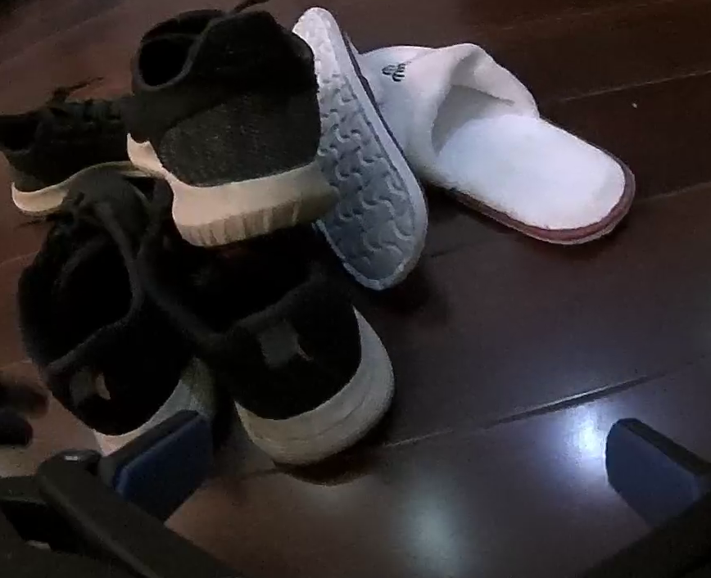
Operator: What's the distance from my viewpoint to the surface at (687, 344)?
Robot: about 302 millimeters
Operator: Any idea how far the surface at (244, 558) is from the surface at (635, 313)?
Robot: about 255 millimeters
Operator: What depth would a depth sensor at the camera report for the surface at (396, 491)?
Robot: about 305 millimeters
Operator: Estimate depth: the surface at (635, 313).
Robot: about 320 millimeters
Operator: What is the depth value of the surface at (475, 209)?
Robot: about 385 millimeters
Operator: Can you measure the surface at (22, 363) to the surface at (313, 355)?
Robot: about 284 millimeters
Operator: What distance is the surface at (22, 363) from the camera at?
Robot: about 424 millimeters
